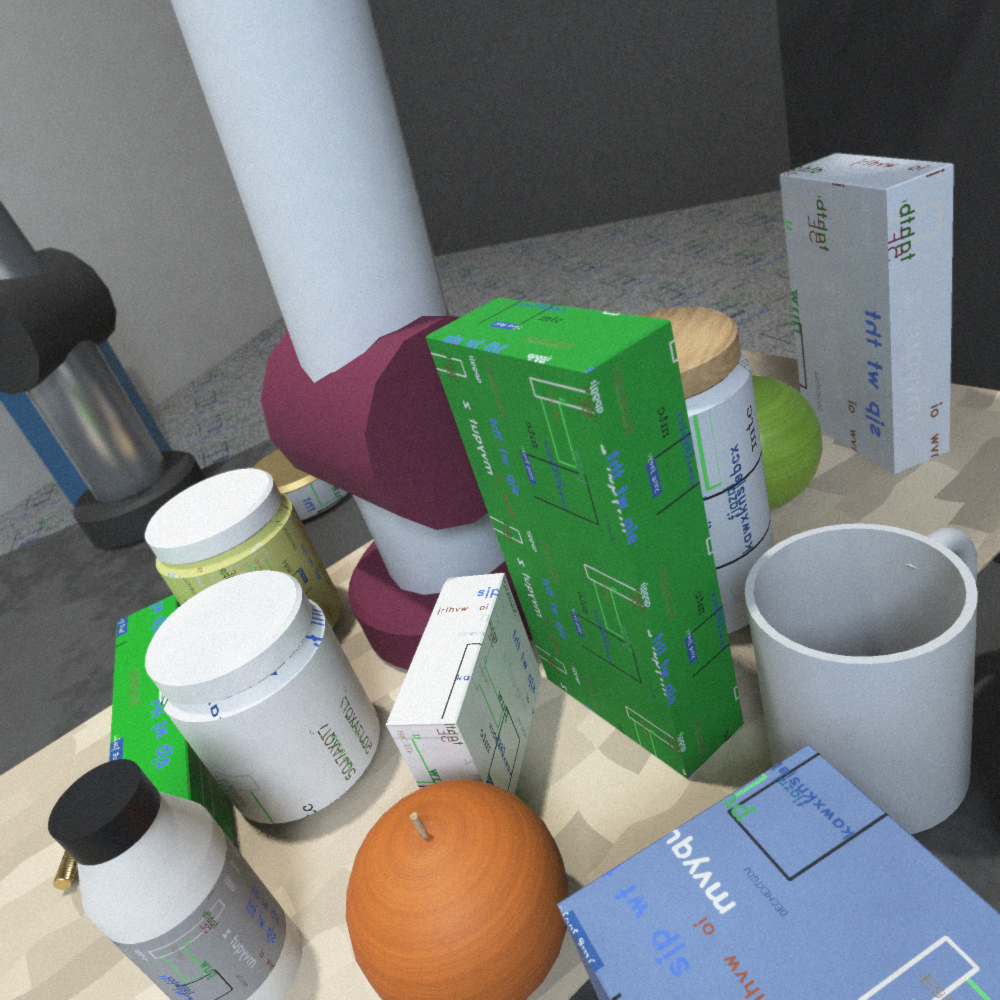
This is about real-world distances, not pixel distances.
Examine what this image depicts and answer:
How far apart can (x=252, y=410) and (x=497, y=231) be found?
63.10 inches

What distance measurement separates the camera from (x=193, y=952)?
10.18 inches

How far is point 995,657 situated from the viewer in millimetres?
326

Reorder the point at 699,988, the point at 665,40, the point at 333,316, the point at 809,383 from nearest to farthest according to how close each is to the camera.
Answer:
the point at 699,988 → the point at 333,316 → the point at 809,383 → the point at 665,40

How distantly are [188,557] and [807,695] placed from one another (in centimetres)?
30.8

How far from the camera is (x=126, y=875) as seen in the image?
0.244m

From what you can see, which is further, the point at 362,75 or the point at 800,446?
the point at 800,446

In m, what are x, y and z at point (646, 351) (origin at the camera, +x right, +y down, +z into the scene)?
(0.044, -0.045, 0.235)

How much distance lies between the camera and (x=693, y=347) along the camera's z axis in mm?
315

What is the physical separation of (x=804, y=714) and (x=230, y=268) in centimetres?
363.7

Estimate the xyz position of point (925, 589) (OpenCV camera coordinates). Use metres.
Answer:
(0.152, 0.032, 0.278)

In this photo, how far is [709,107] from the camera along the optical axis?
3.046 m

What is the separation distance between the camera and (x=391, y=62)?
3408 millimetres

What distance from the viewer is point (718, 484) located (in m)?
0.328

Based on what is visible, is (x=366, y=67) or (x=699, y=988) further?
(x=366, y=67)

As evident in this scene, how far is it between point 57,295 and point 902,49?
29.46 inches

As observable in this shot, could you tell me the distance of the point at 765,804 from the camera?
236 mm

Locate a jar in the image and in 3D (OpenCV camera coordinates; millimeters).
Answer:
[264, 695], at (-97, 80, 318)
